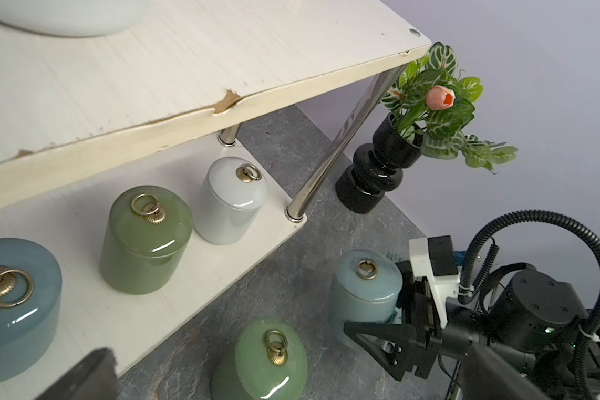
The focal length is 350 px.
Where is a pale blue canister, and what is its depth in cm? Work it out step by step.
Location: (365, 293)
Edge pixels: (331, 292), (396, 306)
Apparent size = sqrt((396 - 331)**2 + (306 - 292)**2) = 66 px
True size ~ 7.2 cm
Distance = focal length * true size / apparent size = 350 * 7.2 / 66 = 38.2 cm
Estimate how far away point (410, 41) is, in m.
0.33
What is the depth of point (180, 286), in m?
0.38
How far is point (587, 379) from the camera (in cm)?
34.1
